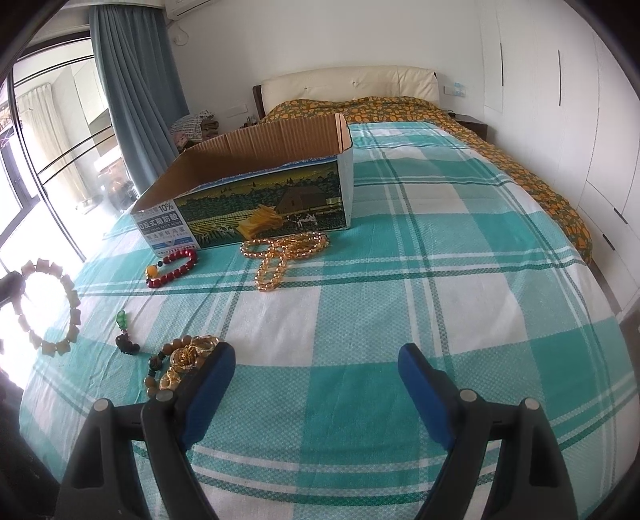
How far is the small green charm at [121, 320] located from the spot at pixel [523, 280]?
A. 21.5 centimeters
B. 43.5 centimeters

B

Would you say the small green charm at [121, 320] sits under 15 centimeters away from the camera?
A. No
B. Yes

A

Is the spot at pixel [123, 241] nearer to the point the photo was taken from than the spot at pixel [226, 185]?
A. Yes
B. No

B

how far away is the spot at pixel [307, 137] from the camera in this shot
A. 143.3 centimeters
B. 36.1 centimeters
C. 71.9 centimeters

B

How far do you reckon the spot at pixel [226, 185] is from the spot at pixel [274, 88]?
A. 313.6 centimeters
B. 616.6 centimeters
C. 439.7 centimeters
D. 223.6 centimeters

D

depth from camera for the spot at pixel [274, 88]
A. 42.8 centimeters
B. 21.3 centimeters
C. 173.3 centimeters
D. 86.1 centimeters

C

